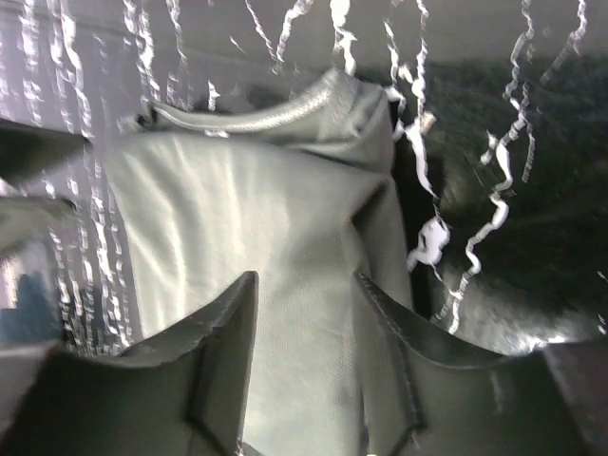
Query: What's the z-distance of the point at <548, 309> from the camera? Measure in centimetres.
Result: 13.4 centimetres
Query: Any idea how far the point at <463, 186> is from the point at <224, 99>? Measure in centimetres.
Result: 15.0 centimetres
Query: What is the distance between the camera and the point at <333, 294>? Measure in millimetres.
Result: 152 millimetres
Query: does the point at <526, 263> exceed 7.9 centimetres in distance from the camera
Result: Yes
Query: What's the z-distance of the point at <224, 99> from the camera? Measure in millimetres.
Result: 224 millimetres
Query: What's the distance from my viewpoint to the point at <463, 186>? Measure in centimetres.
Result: 14.5 centimetres
